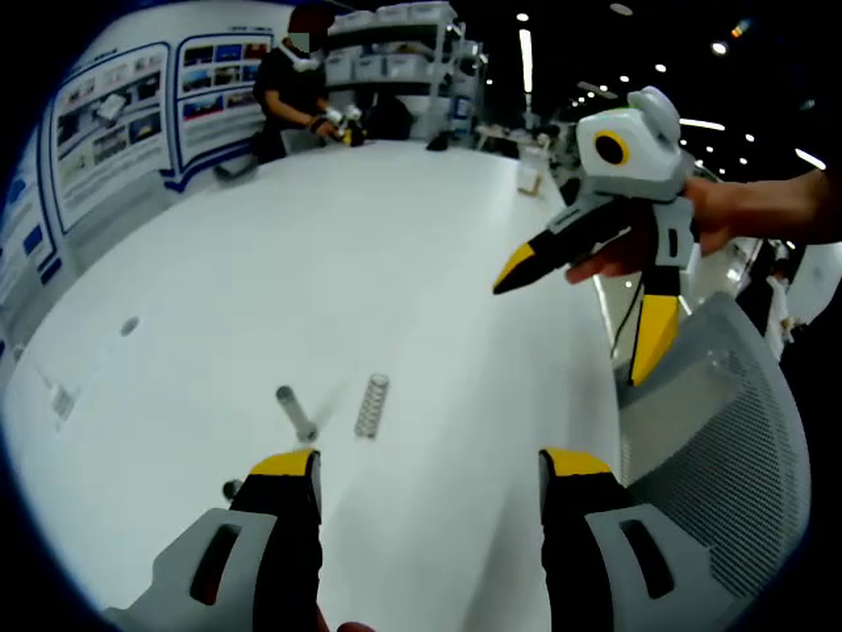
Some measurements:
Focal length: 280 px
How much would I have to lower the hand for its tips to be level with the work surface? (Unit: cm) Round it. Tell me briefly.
To bring its tips level with the work surface, the hand must descend 7 cm.
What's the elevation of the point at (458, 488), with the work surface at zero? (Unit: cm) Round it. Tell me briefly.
Measured up from the work surface, the point at (458, 488) is at 0 cm.
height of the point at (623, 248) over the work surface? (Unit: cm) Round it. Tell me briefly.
The point at (623, 248) is 13 cm above the work surface.
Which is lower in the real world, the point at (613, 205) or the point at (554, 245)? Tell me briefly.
The one that's lower is the point at (554, 245).
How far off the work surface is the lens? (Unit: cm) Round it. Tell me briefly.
The camera is 20 cm above the work surface.
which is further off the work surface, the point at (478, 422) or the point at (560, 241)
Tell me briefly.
The one that's higher is the point at (560, 241).
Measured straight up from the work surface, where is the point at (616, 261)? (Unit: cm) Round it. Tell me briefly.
Measured up from the work surface, the point at (616, 261) is at 12 cm.
